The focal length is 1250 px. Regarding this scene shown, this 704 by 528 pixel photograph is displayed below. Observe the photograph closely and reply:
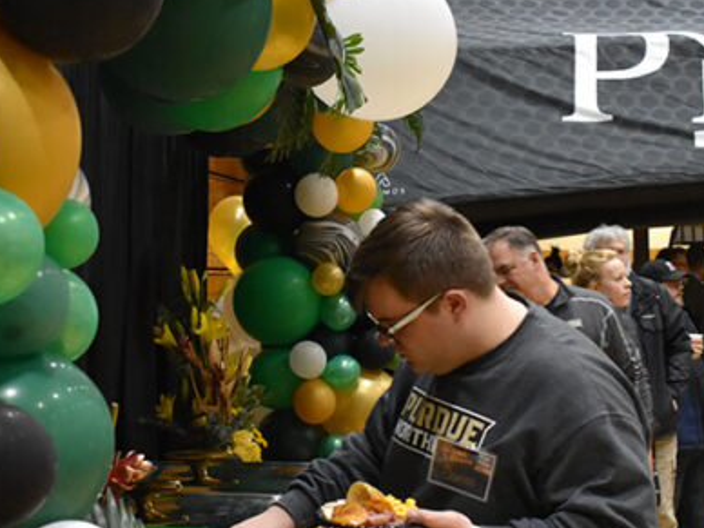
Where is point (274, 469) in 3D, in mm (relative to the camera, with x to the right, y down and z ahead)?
(-203, 541, 3316)

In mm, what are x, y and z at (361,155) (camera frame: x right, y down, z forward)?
(32, -345, 3979)

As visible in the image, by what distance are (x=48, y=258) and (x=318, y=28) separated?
99cm

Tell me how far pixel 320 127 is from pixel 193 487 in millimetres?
961

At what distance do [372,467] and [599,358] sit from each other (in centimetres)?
47

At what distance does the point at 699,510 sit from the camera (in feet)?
20.6

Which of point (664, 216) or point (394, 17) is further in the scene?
point (664, 216)

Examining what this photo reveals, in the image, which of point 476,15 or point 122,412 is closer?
point 122,412

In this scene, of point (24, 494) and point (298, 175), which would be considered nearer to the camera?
point (24, 494)

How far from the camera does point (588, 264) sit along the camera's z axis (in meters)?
4.38

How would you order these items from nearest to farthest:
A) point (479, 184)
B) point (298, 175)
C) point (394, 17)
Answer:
point (394, 17) < point (298, 175) < point (479, 184)

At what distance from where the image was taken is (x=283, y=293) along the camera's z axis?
366 cm

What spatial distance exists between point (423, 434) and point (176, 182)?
8.01 feet

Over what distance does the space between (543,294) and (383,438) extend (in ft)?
5.37

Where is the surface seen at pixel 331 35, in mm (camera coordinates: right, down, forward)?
(-37, -412, 2264)

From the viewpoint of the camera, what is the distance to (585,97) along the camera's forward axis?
17.5 ft

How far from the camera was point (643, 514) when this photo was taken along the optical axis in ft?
5.25

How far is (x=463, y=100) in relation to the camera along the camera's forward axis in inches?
211

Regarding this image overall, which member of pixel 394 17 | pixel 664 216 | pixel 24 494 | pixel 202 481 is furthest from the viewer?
pixel 664 216

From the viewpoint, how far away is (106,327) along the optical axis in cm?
348

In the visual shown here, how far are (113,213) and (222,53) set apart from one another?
1847mm

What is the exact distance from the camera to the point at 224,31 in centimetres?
176

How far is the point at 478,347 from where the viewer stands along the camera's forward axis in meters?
1.75
